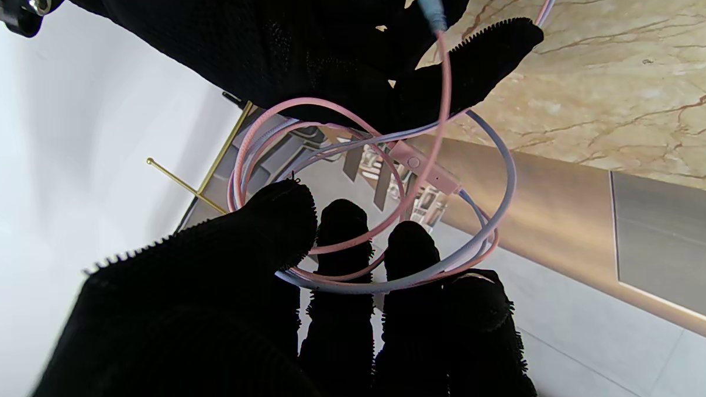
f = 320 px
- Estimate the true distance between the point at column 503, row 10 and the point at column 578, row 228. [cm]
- About 29.9 centimetres
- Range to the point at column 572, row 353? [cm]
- About 38.0 centimetres
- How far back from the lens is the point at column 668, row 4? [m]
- About 0.197 metres
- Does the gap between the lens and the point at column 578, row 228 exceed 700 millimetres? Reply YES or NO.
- NO
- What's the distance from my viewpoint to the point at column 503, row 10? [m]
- About 0.258 metres
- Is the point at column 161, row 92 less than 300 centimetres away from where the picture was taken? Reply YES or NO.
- YES
